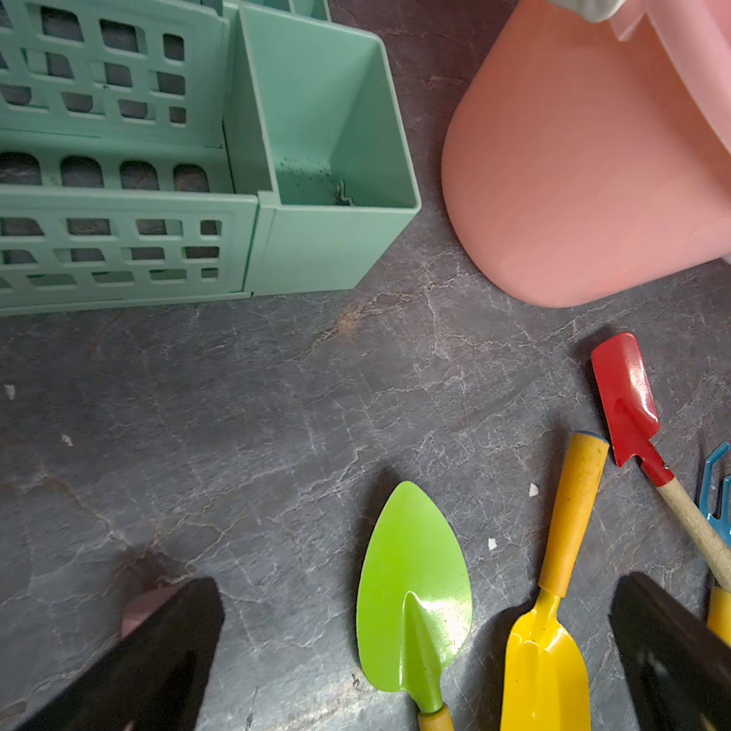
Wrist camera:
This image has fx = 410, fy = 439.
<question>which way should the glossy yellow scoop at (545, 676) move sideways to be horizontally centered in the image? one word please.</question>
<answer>left</answer>
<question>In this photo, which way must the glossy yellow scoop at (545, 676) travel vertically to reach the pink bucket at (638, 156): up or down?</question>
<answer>up</answer>
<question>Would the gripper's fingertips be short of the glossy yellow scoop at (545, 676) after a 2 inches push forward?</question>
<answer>yes</answer>
